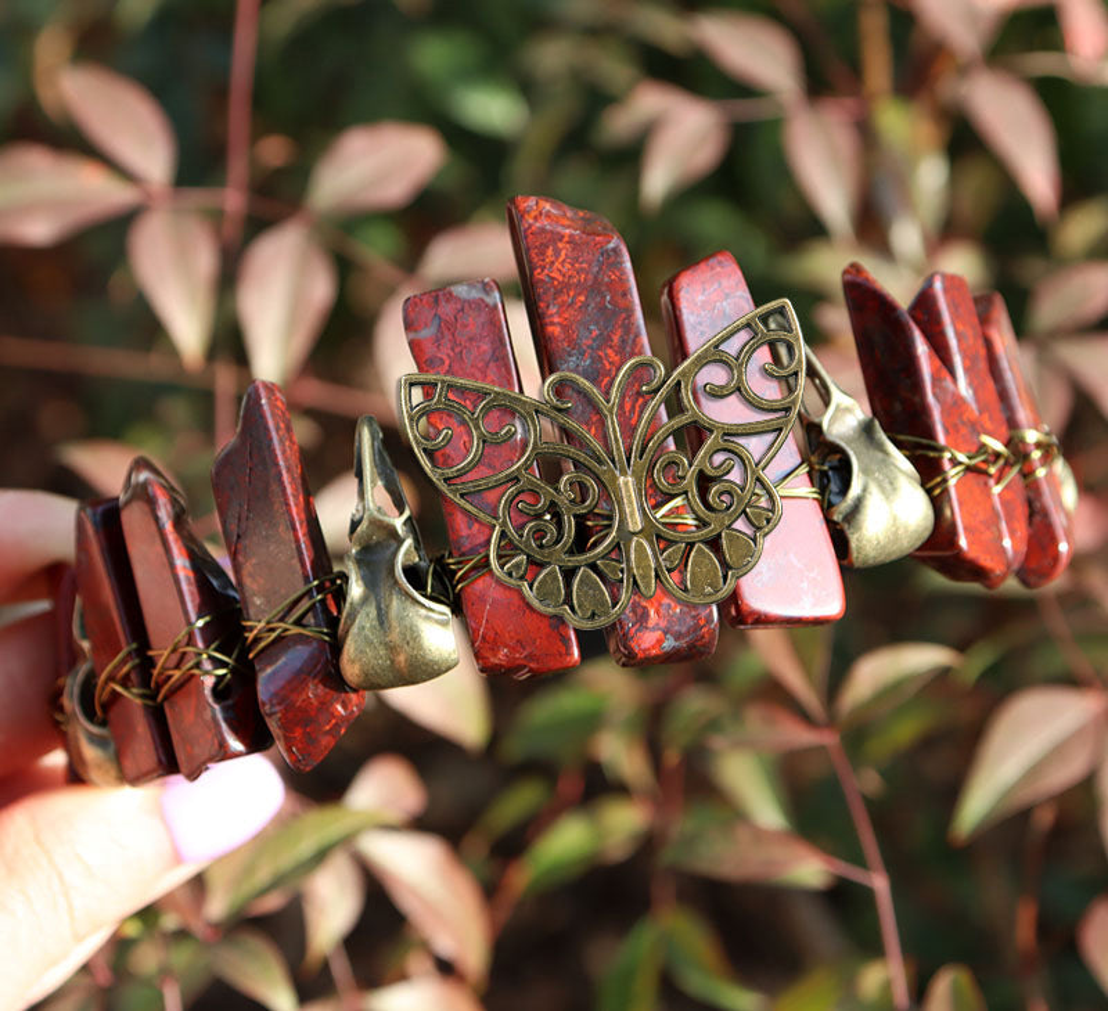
Query: Check the length of the green leaf seen at [279, 857]. [centimetres]
Result: 3.2
Query: Tell me the distance between the camera and the bronze butterfly ornament. [centimetres]
Result: 22.6
Query: What does the red stone seen at [596, 351] measure across in centimetres?
Result: 1.6
Query: Which of these is closer to the viewer: the red leaf seen at [284, 298] or the red stone seen at [596, 351]?
Result: red stone
Query: Before the grasp: does the red leaf seen at [284, 298] fit within a 0.8 centimeters grip aperture? Reply YES or NO.
Result: NO
Query: Depth to the butterfly wing seen at [719, 452], please. [centimetres]
Result: 23.0
Query: Length of the red leaf seen at [284, 298] in centimetres?
Result: 3.1
